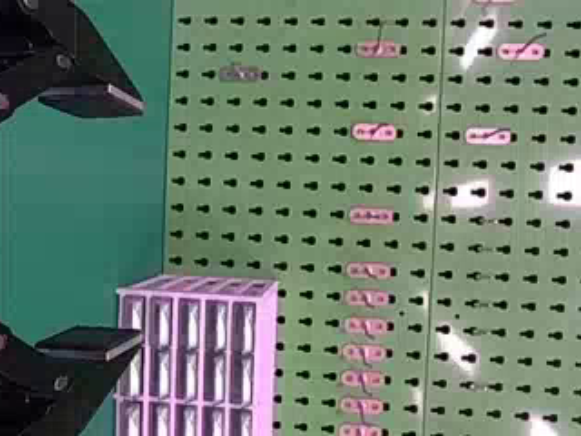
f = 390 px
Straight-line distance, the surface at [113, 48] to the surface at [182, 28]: 0.21 m.
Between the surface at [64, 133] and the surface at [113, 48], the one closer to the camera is the surface at [64, 133].
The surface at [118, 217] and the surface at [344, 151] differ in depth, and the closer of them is the surface at [118, 217].
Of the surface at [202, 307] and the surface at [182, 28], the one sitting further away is the surface at [182, 28].
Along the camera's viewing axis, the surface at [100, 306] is 0.56 m out.
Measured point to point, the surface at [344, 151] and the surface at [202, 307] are 0.36 m apart.
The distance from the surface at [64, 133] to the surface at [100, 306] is 0.24 m.
